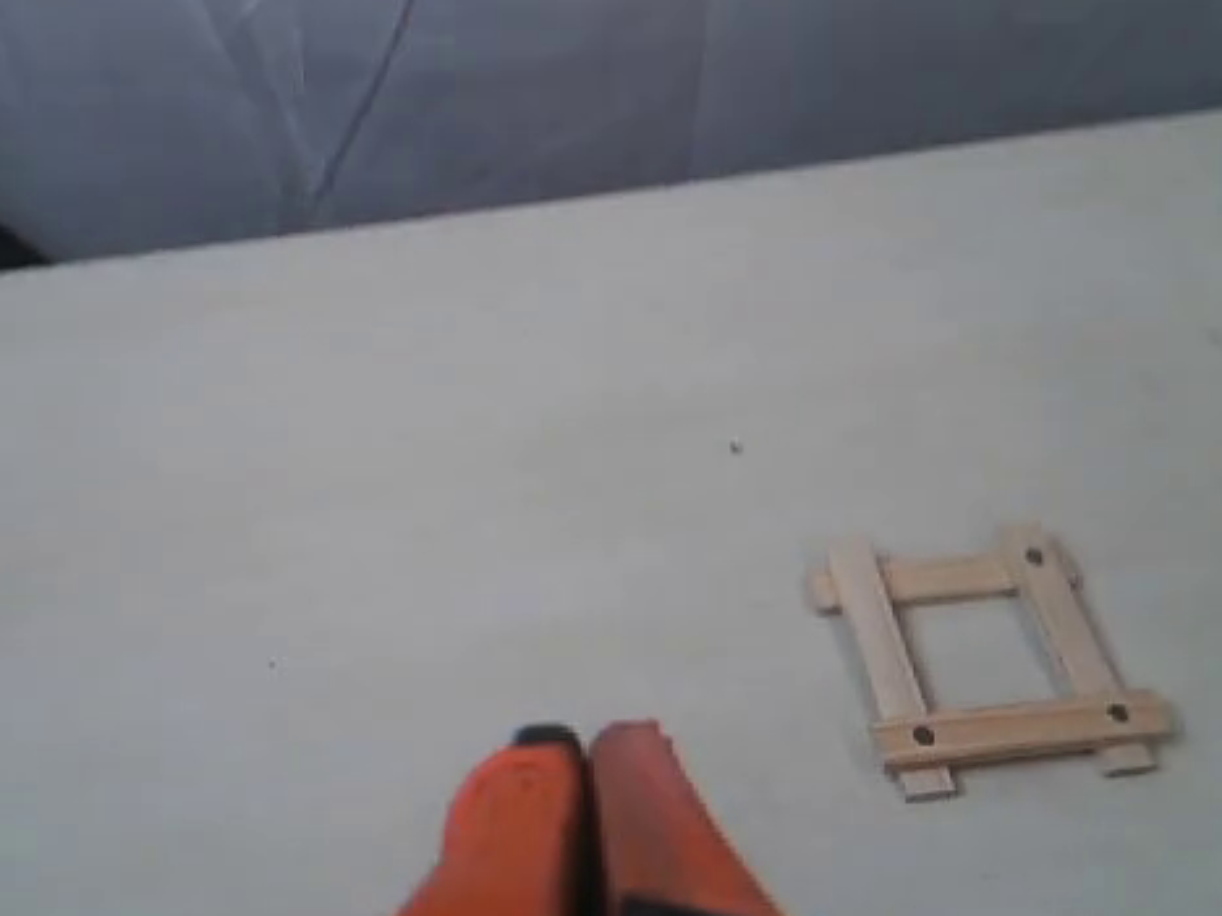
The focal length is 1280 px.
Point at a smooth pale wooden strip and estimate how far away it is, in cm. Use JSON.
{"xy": [1071, 726], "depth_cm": 47.1}
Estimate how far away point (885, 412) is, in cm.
60.2
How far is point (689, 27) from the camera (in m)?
0.79
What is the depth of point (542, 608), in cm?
51.5
